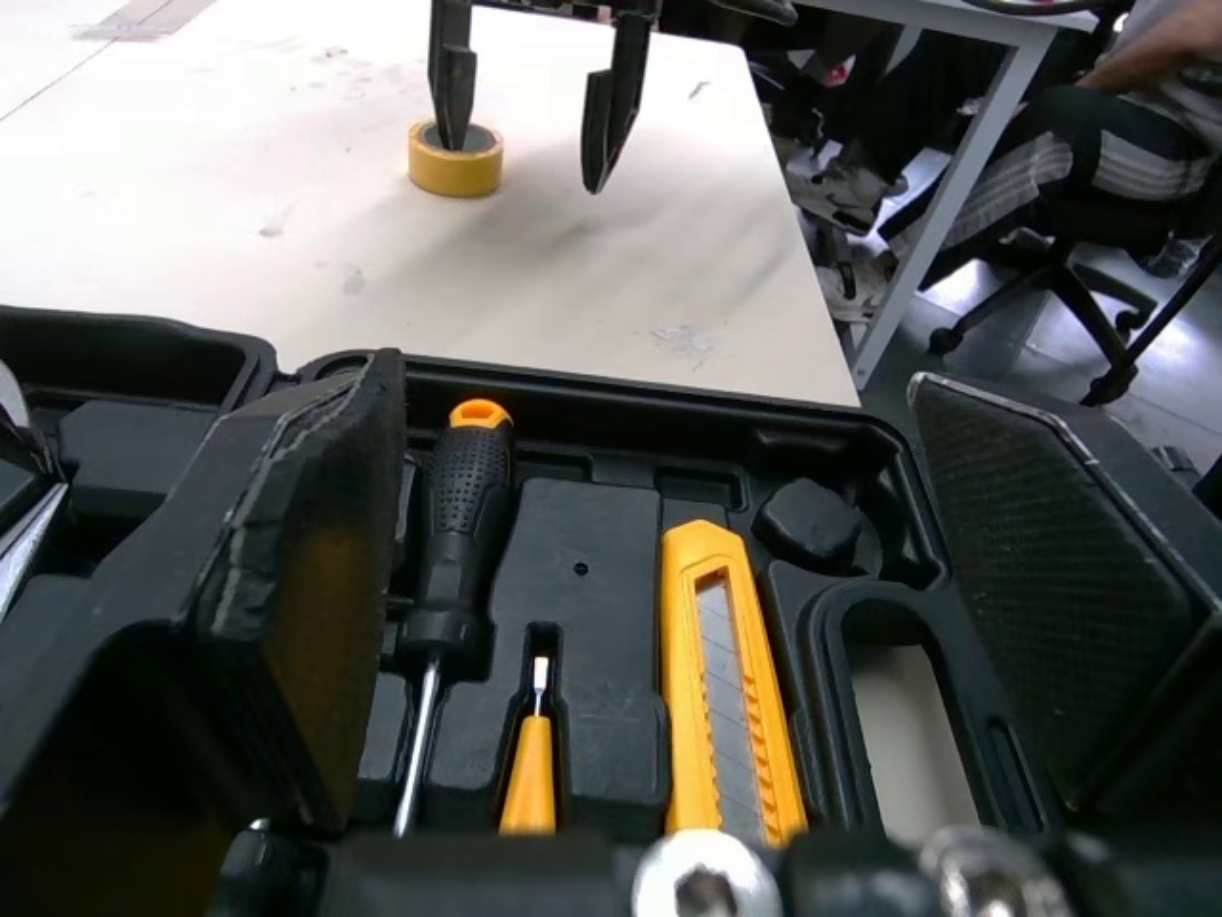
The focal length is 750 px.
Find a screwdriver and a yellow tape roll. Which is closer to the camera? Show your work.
Screwdriver: at (468, 472), depth ≈ 20.2 cm
Yellow tape roll: at (451, 172), depth ≈ 36.9 cm
Depths: 20.2 < 36.9
Closer to the camera: screwdriver
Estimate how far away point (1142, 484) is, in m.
0.06
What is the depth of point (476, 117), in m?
0.46
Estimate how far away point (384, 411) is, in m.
0.09
